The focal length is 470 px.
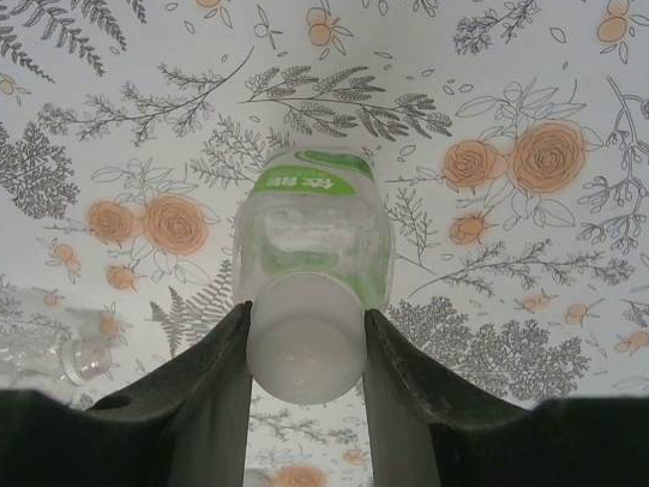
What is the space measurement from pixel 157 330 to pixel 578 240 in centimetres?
27.5

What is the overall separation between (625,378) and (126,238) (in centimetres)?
34.1

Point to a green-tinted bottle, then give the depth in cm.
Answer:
(312,238), 16.2 cm

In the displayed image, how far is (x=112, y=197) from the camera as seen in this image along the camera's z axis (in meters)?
0.28

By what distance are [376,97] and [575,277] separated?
16.3 centimetres

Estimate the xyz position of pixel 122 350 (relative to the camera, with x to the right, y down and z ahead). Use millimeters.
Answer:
(-145, 77, 333)

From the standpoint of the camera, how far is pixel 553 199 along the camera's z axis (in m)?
0.27

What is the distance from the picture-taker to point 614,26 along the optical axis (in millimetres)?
227

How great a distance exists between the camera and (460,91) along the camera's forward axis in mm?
244

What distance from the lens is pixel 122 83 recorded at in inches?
9.88

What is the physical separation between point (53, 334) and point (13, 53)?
0.19 metres

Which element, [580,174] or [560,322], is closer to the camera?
[580,174]

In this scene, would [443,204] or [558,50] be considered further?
[443,204]

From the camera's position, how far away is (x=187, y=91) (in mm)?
251

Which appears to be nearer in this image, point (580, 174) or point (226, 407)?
point (226, 407)

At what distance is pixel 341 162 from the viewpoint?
213 mm

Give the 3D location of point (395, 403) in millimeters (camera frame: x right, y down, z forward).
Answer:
(13, 29, 84)

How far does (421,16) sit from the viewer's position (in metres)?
0.23

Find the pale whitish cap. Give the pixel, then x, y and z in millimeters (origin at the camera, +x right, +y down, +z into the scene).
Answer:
(306, 356), at (-5, 30, 124)
